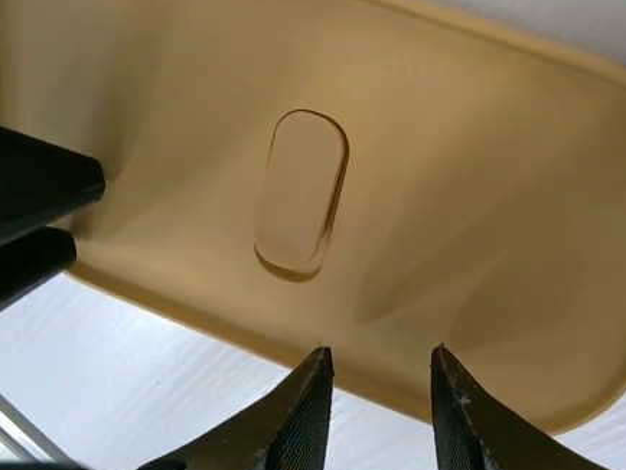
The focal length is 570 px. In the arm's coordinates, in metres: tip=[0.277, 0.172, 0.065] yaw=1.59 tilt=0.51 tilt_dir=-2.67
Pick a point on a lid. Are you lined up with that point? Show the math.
Lid: at (381, 175)
Where the gripper would land: (383, 342)
Gap right in the image ≈ -0.001 m
Gap up in the image ≈ 0.047 m
Image right, in the arm's axes = (cos(yaw), sin(yaw)) = (cos(1.59), sin(1.59)) = (-0.019, 1.000)
Image up, in the arm's axes = (-sin(yaw), cos(yaw)) = (-1.000, -0.019)
Move = gap right · image right + gap up · image up = -0.001 · (-0.019, 1.000) + 0.047 · (-1.000, -0.019) = (-0.047, -0.002) m
Target = tip + move = (0.277, 0.172) + (-0.047, -0.002) = (0.230, 0.170) m
Distance to move = √((-0.047)² + (-0.002)²) = 0.047 m
Lined up (within 0.02 m)? 0.047 ≥ 0.02, so no
